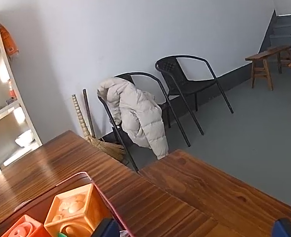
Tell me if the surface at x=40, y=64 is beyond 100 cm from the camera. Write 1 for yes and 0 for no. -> 1
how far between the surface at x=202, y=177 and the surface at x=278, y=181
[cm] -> about 72.3 cm
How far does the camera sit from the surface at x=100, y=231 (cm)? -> about 9.4 cm
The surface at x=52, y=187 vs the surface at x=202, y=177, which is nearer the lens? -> the surface at x=52, y=187
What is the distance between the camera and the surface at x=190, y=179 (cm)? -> about 82.0 cm
